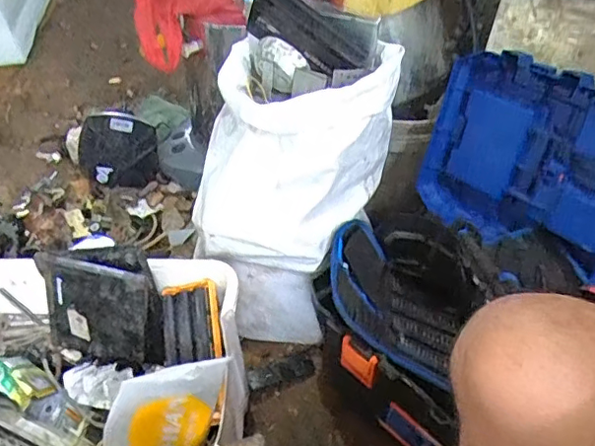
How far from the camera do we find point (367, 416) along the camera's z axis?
2.641 ft

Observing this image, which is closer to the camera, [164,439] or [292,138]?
[164,439]

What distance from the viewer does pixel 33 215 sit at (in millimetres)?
1124

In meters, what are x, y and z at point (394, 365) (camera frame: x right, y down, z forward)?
(0.118, 0.173, 0.675)

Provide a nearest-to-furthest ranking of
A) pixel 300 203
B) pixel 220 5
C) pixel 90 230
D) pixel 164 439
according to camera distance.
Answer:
1. pixel 164 439
2. pixel 300 203
3. pixel 220 5
4. pixel 90 230

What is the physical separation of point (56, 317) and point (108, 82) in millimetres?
1041

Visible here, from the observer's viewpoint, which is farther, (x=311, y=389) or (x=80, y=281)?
(x=311, y=389)

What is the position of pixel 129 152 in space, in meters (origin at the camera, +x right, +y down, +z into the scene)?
(-0.375, -0.157, 1.241)

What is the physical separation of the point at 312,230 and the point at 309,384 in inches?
10.56

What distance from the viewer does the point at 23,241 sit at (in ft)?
3.50

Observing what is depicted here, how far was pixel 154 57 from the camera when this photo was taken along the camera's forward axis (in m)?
1.06

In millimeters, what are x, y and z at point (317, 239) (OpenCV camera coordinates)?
(29, 23, 787)

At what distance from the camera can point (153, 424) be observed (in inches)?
23.56

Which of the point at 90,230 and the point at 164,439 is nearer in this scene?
the point at 164,439

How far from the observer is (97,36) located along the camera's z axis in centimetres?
174.1

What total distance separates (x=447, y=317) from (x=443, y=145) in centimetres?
25.6

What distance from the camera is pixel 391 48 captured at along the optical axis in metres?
0.77

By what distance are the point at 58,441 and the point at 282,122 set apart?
0.48 metres

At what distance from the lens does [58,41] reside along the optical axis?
173.4 cm

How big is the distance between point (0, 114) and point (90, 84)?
0.830ft

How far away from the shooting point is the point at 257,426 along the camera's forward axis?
0.84 metres

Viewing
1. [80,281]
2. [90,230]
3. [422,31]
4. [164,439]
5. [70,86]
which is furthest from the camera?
[70,86]

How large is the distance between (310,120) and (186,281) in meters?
0.27
